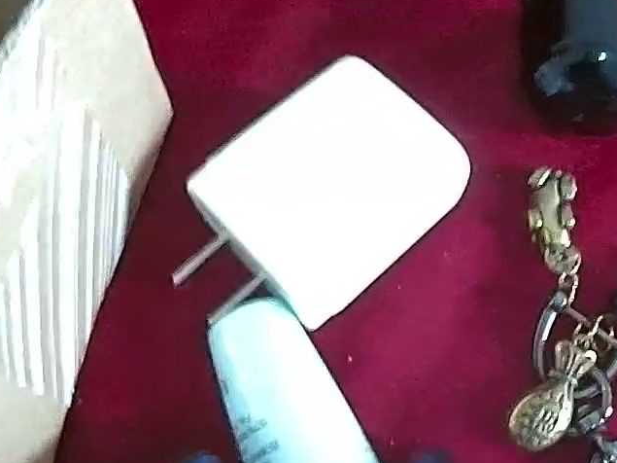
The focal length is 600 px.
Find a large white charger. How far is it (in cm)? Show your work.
Position in the image: (329, 190)
Endpoints: (242, 132), (377, 277)
Size in pixels = sqrt((377 - 242)**2 + (277 - 132)**2) = 198 px
True size ~ 4.3 cm
Depth = focal length * true size / size in pixels = 600 * 4.3 / 198 = 13.0 cm
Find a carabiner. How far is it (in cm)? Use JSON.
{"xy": [563, 337], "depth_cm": 13.3}
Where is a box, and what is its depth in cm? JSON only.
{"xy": [18, 218], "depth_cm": 9.3}
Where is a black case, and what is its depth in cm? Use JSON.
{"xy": [587, 45], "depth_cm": 12.2}
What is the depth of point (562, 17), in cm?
12.6
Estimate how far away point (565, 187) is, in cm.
13.9
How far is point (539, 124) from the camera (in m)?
0.150
